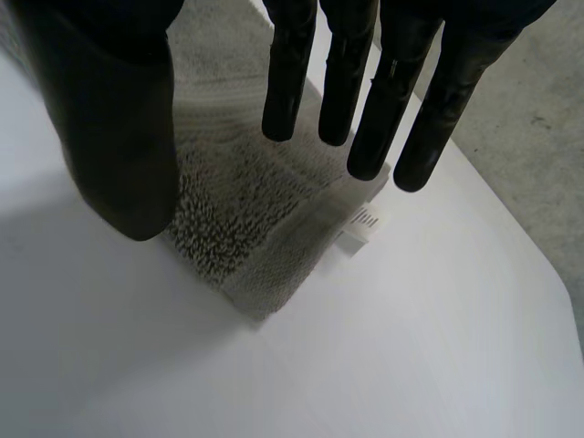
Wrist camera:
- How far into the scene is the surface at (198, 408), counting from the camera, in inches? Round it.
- around 6 inches
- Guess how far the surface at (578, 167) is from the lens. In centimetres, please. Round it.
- around 51 centimetres
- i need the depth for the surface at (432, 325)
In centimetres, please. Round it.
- around 29 centimetres
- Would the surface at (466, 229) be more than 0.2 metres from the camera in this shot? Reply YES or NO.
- YES
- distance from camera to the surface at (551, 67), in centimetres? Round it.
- around 49 centimetres
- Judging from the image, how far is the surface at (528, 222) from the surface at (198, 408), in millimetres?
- around 588 millimetres
